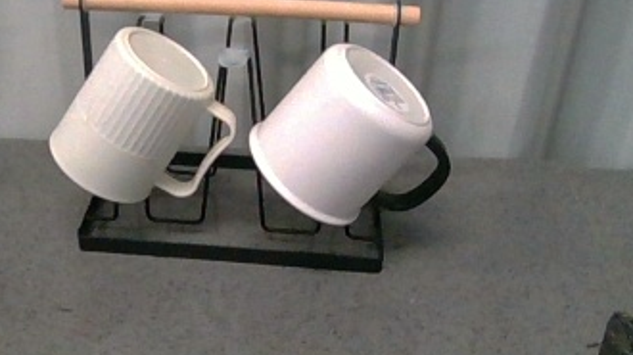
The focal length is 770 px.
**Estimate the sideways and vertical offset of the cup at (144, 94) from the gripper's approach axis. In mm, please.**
50 mm to the left and 136 mm down

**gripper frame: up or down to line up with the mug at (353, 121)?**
down

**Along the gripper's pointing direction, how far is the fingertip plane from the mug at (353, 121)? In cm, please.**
33.8 cm

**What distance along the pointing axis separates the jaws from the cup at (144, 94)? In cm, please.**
36.3 cm

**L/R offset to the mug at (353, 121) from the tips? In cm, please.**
7.9 cm to the right

